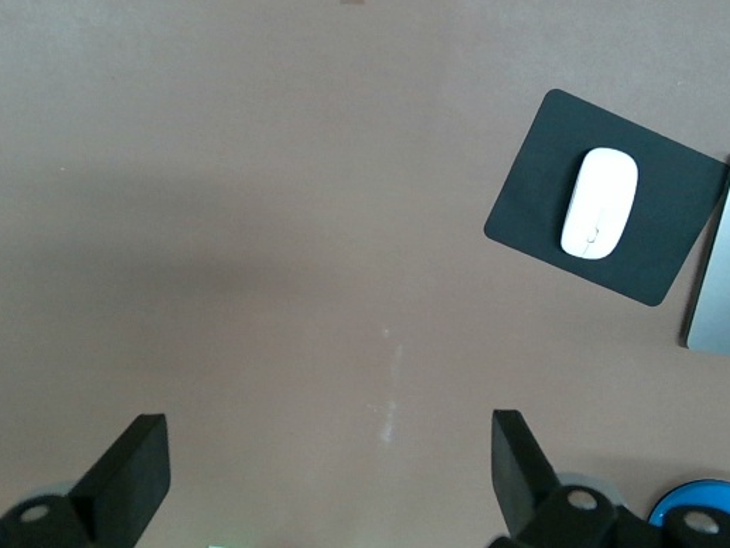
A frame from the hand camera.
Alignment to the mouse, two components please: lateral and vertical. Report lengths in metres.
right: 0.235 and up: 0.043
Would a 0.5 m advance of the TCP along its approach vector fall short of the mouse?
No.
